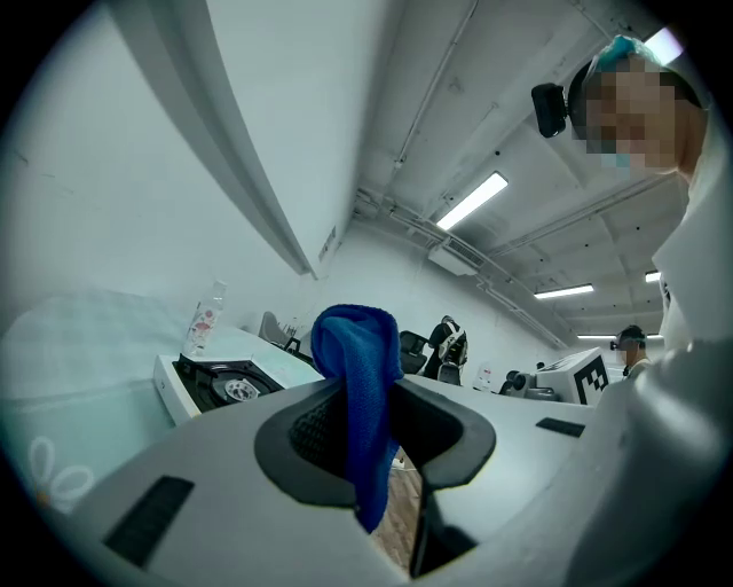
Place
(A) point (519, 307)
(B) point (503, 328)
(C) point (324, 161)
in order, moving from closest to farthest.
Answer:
1. (C) point (324, 161)
2. (A) point (519, 307)
3. (B) point (503, 328)

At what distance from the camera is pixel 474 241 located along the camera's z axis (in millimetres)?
3075

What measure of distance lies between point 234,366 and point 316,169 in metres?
1.303

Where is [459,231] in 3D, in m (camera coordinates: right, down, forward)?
(1.762, -1.163, 2.999)

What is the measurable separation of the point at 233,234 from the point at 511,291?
492.5 centimetres

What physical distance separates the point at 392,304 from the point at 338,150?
2.604 metres

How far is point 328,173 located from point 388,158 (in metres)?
1.127

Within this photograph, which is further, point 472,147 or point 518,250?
point 518,250

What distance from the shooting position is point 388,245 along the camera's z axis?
135.73 inches

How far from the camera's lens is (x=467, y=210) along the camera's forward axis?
1.863m

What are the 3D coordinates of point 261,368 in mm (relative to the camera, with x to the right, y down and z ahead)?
(-278, 202, 390)

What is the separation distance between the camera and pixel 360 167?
2.131 metres

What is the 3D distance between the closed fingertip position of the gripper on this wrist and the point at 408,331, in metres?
1.349

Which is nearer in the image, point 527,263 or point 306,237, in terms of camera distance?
point 306,237

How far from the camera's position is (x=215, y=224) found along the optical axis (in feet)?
2.133

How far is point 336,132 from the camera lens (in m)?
0.992

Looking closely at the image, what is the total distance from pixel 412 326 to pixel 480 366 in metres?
1.997

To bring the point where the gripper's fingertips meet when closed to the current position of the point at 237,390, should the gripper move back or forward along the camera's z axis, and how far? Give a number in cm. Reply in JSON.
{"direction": "forward", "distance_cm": 15.4}

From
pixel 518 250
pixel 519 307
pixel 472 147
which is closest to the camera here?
pixel 472 147

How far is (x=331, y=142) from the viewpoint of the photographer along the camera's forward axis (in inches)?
40.63

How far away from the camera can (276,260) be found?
1.508m

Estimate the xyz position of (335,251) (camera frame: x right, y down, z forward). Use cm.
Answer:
(-62.3, -75.8, 320.3)

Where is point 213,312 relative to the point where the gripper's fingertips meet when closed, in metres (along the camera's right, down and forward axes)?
(-0.436, 0.005, 0.276)

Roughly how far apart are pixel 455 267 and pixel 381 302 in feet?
5.405

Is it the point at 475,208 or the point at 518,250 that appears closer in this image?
the point at 475,208

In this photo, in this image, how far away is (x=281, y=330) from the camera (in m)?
1.571

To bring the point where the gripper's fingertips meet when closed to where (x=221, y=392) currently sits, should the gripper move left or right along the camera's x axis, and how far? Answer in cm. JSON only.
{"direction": "left", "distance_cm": 26.6}
